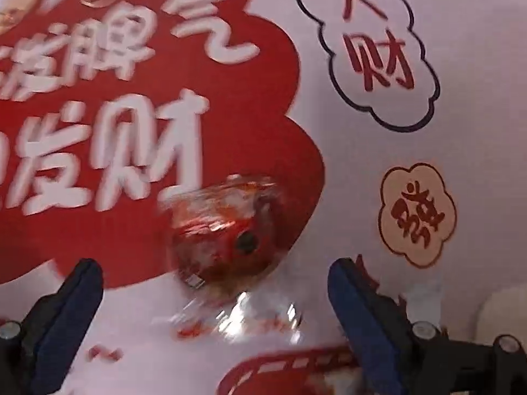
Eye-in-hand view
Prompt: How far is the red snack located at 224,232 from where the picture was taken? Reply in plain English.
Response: It's 13.7 cm away.

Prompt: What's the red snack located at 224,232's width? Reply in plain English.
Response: Maybe 4.8 cm.

